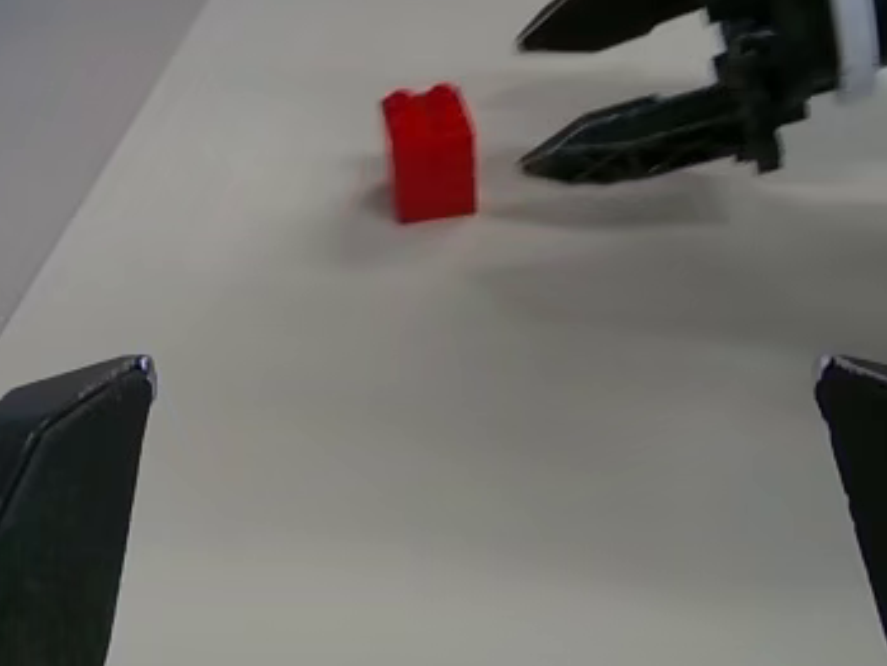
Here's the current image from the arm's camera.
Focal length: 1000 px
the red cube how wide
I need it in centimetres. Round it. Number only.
3
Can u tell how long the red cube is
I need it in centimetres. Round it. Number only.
5
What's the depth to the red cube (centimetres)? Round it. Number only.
35
